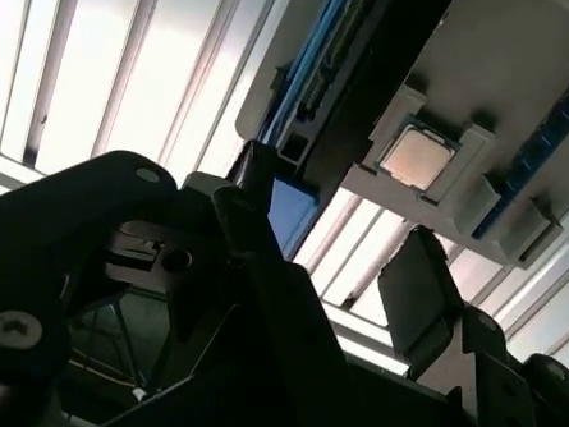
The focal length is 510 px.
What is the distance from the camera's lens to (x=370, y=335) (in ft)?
1.272

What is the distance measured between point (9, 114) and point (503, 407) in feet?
1.099

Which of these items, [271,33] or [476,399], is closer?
[476,399]

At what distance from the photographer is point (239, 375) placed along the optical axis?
76 mm

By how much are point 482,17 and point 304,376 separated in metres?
0.250

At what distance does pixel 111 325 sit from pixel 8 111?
1.311 meters

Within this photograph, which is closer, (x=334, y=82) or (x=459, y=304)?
(x=459, y=304)

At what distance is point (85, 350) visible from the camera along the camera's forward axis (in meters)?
1.591

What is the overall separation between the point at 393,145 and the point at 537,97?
3.31 inches

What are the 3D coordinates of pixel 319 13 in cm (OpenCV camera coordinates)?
(1.8, -10.4, 27.0)

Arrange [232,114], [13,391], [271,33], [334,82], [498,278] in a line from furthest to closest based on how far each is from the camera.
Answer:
[498,278] > [232,114] > [271,33] > [334,82] > [13,391]

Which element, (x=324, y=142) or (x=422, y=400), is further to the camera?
(x=324, y=142)

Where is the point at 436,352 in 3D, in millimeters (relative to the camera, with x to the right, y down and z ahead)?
(36, 32, 116)

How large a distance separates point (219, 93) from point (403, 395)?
25.1cm

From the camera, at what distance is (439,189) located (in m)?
0.304

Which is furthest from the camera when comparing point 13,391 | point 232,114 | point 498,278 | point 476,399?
point 498,278

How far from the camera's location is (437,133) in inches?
11.33

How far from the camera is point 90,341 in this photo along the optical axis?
155.7 cm

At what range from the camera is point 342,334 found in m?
0.391

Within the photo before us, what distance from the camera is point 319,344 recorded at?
0.079 metres

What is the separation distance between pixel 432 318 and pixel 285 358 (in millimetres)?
58

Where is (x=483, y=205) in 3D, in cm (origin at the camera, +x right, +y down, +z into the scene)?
(11.7, -0.5, 29.3)

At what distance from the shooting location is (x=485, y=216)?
294mm
